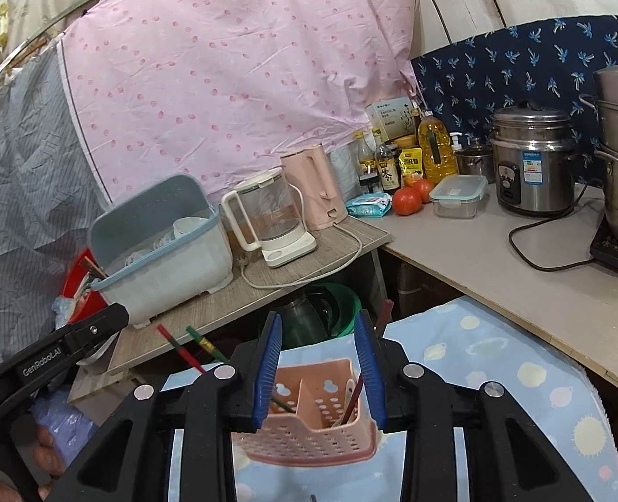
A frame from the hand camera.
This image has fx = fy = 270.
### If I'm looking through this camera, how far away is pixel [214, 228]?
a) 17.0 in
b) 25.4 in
b

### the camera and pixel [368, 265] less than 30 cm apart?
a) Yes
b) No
b

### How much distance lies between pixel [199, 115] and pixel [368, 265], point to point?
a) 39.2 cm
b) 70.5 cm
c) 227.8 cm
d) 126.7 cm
b

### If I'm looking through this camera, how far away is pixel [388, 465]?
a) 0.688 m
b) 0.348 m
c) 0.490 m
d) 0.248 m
d

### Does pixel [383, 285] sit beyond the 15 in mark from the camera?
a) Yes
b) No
a

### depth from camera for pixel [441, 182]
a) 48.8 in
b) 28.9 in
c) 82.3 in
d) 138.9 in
b

